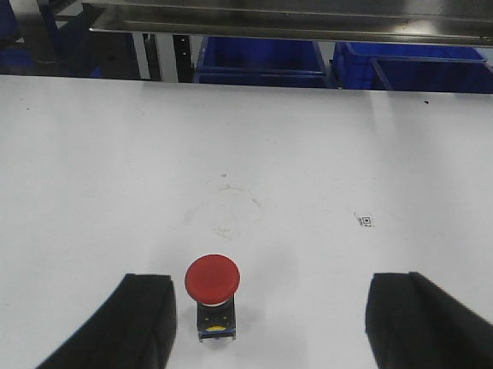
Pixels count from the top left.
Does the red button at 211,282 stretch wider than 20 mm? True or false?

True

